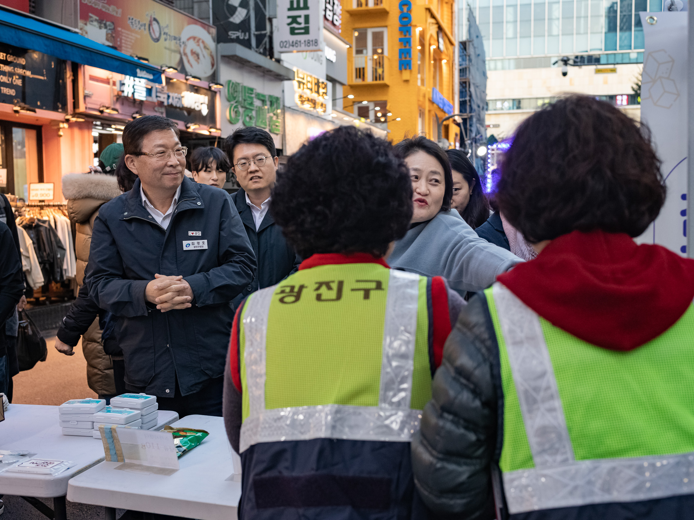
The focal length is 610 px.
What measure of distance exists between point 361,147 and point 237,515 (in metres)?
1.14

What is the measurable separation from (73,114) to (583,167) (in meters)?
8.86

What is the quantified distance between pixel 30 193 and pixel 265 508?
7.95 m

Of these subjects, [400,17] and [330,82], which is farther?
[400,17]

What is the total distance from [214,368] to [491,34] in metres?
64.3

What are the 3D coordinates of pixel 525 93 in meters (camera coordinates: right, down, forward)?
(17.67, -16.46, 60.09)

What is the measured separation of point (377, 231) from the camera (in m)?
1.40

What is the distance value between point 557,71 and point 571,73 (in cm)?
162

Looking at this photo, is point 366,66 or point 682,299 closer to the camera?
point 682,299

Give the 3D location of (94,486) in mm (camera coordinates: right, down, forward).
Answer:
(-810, 727, 1958)

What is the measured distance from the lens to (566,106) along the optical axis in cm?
122

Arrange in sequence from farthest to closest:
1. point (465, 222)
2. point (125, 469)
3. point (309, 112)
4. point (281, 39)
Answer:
point (309, 112) > point (281, 39) > point (465, 222) > point (125, 469)

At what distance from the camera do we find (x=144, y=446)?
2052 mm

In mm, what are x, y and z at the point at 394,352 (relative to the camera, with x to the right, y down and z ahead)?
(101, 196, 1283)

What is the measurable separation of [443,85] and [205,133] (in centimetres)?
2596

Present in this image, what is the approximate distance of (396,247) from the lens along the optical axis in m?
2.62

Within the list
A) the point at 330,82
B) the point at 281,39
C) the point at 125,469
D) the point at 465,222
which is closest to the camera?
the point at 125,469

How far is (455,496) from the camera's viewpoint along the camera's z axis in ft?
3.85

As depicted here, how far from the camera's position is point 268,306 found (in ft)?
4.47

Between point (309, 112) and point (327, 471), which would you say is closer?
point (327, 471)

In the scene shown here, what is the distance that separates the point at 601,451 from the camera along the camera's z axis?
43.5 inches

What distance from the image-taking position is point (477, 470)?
1.17m

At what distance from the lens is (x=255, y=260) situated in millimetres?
2980
